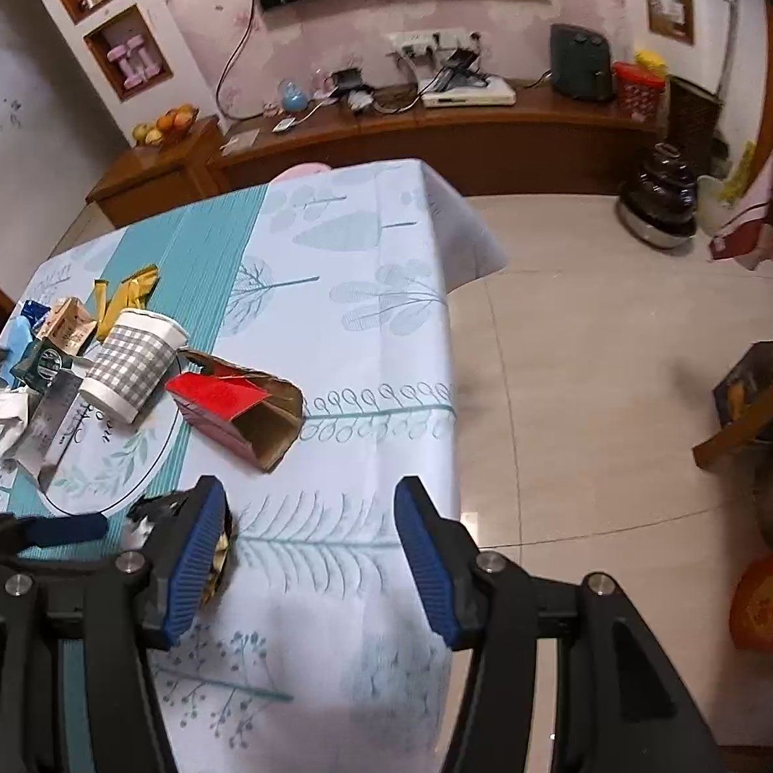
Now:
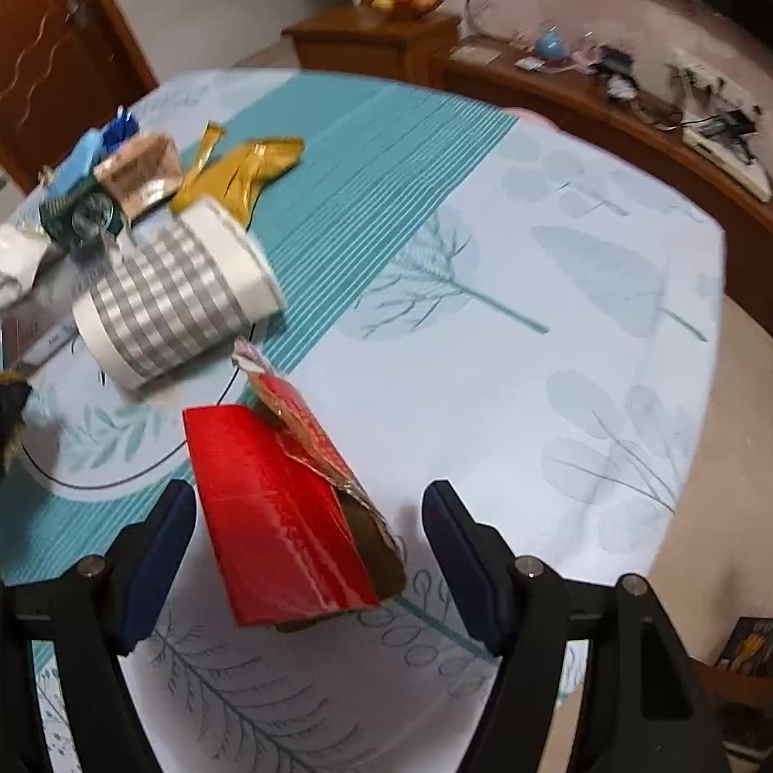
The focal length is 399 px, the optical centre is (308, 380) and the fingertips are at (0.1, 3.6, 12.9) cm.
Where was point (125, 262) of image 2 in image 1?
[98, 357]
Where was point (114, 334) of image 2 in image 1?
[112, 385]
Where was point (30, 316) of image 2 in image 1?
[37, 436]
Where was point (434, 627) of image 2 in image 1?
[339, 418]
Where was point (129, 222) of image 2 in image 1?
[75, 357]
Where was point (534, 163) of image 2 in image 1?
[284, 205]
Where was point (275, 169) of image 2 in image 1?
[148, 287]
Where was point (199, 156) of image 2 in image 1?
[99, 302]
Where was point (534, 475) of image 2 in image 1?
[342, 333]
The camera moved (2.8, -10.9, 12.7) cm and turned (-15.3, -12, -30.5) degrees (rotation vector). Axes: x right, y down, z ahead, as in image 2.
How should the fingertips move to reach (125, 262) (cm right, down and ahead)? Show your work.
Match in image 1: (98, 357)
Lens distortion: too large to triangulate
Depth ≈ 16.9 cm
Right of the camera ≈ -8.7 cm
Down from the camera ≈ -5.6 cm
From the fingertips = (right, down, depth) - fingertips = (-8.7, -5.6, 16.9) - (0.1, 3.6, 12.9) = (-8.8, -9.2, 4.0) cm
Is that point where the fingertips would close? no
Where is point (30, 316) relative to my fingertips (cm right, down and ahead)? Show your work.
Match in image 1: (37, 436)
Lens distortion: large, but it mostly cancels out here
Without the rotation = (37, 436) rotated by (15.3, 12, 30.5) degrees = (169, 218)
Shift in x = 169 - 30 = 139 px
Pixels from centre = 169 - 308 = -139 px
Depth = (focal length · move right - pixels from centre · move ahead) / shift = (399 · 2.8 - (-139) · 12.7) / 139 = (1117.2 - (-1765.3)) / 139 = 2882.5 / 139 = 20.7 cm
Right of the camera ≈ -17.8 cm
Down from the camera ≈ -4.1 cm
From the fingertips = (right, down, depth) - fingertips = (-17.8, -4.1, 20.7) - (0.1, 3.6, 12.9) = (-17.9, -7.7, 7.8) cm
Is that point where the fingertips would close? no
